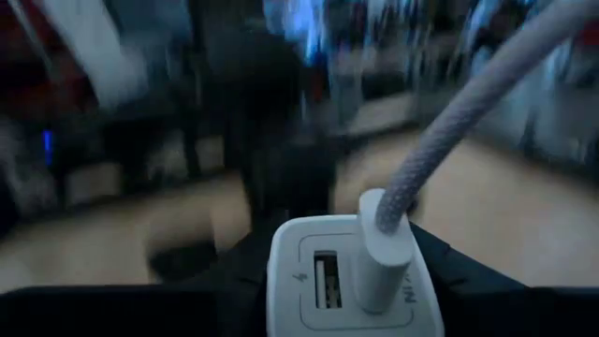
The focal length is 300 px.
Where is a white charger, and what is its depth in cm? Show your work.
Position in the image: (350, 288)
Edge pixels: (269, 263), (424, 263)
Span in the image = 424 - 269 = 155 px
Real span ≈ 3.5 cm
Depth = focal length × real span / span in the image = 300 × 3.5 / 155 = 6.8 cm
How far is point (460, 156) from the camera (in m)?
0.427
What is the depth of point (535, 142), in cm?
40.7
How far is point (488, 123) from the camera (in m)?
0.478
